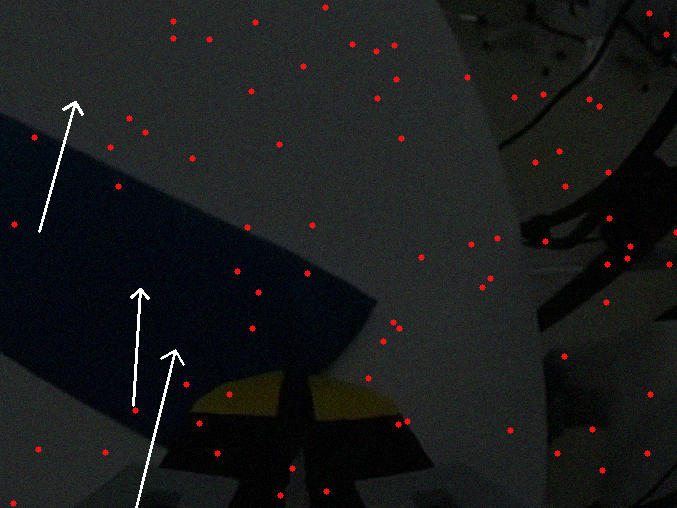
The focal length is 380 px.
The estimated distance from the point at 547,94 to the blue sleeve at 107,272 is 1.90 m.
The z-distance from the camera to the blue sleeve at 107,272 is 0.14 m.
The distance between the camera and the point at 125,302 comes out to 0.13 m.
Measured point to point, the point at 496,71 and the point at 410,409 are 1.84 m apart.
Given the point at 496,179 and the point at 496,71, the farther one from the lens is the point at 496,71.
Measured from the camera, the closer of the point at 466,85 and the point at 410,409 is the point at 410,409.
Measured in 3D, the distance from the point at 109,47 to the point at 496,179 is 0.30 m.
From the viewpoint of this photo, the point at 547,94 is 1.51 m away.
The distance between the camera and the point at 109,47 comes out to 0.23 m.
